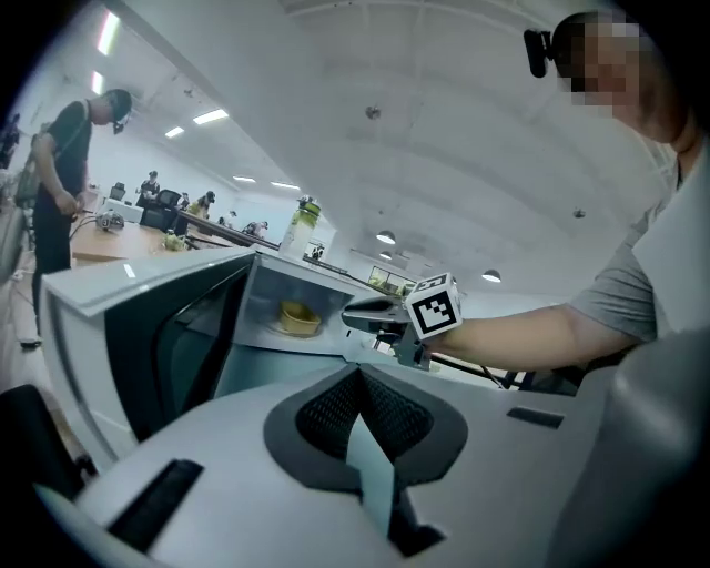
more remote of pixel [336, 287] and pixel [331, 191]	pixel [331, 191]
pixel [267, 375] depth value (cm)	32.4
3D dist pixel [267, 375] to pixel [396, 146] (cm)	359.6
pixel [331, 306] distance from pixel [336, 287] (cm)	9.8
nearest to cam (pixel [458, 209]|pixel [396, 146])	pixel [396, 146]
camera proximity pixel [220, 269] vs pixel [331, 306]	pixel [220, 269]
